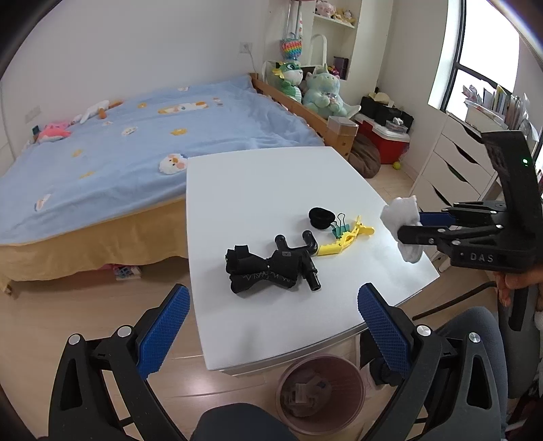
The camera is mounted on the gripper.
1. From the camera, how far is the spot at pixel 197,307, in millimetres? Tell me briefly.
It's about 202mm away.
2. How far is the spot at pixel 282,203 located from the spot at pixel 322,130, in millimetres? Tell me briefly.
Roughly 368mm.
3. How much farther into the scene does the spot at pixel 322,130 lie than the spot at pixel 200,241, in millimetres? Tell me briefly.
The gap is 294mm.
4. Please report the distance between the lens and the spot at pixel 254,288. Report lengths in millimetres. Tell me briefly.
About 225mm from the camera.
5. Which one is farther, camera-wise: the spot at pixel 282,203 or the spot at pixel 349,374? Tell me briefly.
It would be the spot at pixel 349,374.
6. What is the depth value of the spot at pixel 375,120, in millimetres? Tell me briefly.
Maybe 1335mm.
